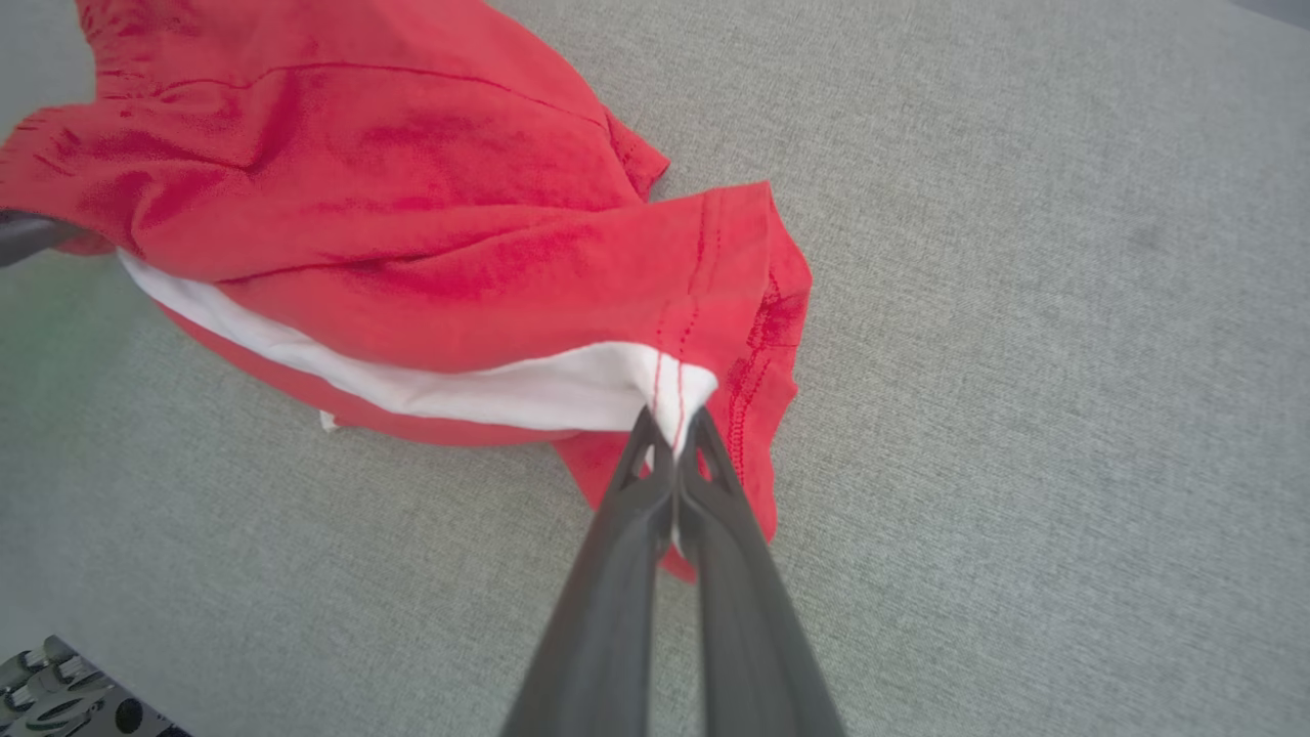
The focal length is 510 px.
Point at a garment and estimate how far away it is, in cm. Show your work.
Pixel: (356, 175)
Edge pixels: (338, 421), (548, 48)
Apparent size = sqrt((548 - 338)**2 + (421 - 48)**2) = 428 px
Real size ~ 14.5 cm
Depth = focal length * real size / apparent size = 510 * 14.5 / 428 = 17.3 cm
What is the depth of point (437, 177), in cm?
16.6
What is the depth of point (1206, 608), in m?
0.147
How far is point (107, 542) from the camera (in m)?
0.183
